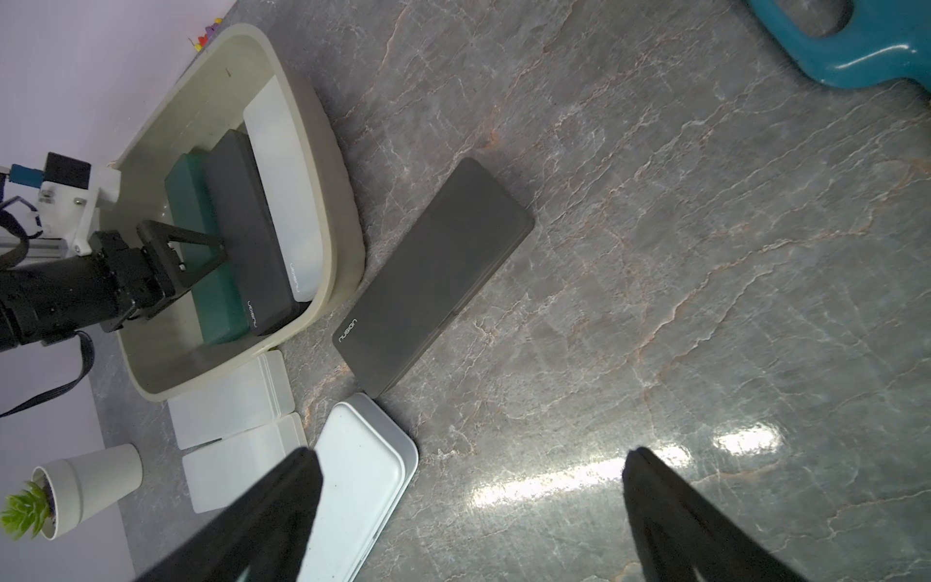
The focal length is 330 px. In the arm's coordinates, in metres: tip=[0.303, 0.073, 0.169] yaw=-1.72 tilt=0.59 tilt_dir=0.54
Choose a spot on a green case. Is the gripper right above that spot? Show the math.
Green case: at (221, 316)
Where the gripper would land: (554, 354)
Gap right in the image ≈ -0.337 m
Gap up in the image ≈ 0.013 m
Image right, in the arm's axes = (cos(yaw), sin(yaw)) = (cos(-1.72), sin(-1.72)) = (-0.149, -0.989)
Image up, in the arm's axes = (-sin(yaw), cos(yaw)) = (0.989, -0.149)
Move = gap right * image right + gap up * image up = -0.337 * (-0.149, -0.989) + 0.013 * (0.989, -0.149) = (0.063, 0.331) m
Target = tip + move = (0.303, 0.073) + (0.063, 0.331) = (0.366, 0.404) m
Distance to move = sqrt(0.063^2 + 0.331^2) = 0.337 m
Lined up (within 0.02 m)? 0.337 >= 0.02, so no
